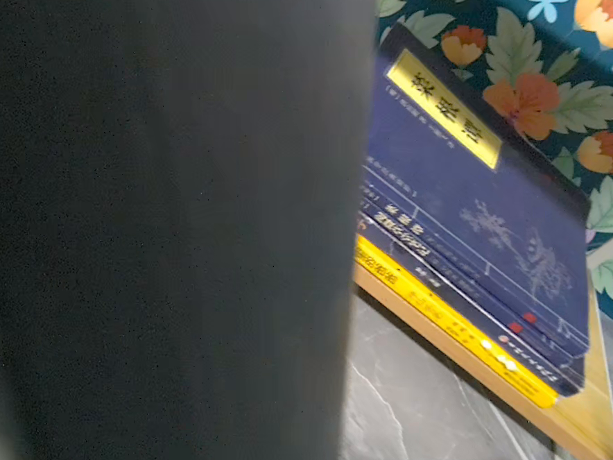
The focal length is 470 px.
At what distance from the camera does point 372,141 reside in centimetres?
28.6

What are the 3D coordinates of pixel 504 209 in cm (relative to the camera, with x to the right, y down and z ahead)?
(11.8, -1.1, 31.9)

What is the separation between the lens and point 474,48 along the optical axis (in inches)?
19.49

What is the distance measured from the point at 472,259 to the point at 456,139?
86mm

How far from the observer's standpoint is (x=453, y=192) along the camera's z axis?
11.83 inches

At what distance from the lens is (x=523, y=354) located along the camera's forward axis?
29.4cm

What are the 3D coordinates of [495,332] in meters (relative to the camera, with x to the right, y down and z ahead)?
(0.105, 0.056, 0.294)

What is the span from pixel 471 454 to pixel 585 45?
0.351 metres

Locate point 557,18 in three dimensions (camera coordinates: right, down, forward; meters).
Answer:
(0.212, -0.173, 0.464)

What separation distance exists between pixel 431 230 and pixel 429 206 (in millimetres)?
16

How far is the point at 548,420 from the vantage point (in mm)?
307

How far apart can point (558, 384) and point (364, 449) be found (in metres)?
0.119

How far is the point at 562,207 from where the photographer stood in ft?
1.159

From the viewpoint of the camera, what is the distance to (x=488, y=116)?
0.355 m

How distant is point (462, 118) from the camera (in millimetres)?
340

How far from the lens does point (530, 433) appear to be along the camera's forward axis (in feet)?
1.133

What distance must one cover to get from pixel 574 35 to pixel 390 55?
9.04 inches
